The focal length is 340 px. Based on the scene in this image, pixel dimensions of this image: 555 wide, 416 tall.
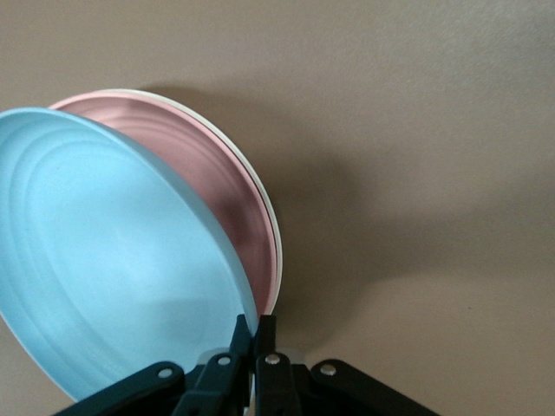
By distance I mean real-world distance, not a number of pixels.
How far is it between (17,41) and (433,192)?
296 millimetres

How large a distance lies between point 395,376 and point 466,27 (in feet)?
0.721

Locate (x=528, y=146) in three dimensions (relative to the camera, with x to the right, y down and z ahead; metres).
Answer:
(0.131, -0.033, 0.176)

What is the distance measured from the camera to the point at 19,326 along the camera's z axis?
0.210m

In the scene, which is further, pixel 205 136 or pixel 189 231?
pixel 205 136

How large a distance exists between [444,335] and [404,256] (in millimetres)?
61

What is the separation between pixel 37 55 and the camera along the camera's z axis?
232 mm

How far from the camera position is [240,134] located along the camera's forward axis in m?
0.210

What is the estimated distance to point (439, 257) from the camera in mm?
204

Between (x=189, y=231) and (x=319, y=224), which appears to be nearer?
(x=189, y=231)

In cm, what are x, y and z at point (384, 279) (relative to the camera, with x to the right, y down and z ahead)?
(6.8, 4.5, 21.6)

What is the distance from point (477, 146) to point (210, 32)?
0.545ft

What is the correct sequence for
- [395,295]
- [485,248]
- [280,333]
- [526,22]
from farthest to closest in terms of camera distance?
[280,333], [395,295], [485,248], [526,22]

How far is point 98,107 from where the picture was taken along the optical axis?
0.201 meters

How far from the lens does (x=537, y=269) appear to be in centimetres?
19.1

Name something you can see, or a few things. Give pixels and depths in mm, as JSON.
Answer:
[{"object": "light blue plate", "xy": [104, 259], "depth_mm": 194}, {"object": "cream-beige plate", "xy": [277, 251], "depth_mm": 201}, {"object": "pale pink plate", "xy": [222, 200], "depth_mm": 199}]

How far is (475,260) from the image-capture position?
7.82 inches

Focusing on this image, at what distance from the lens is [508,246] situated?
19.2 centimetres
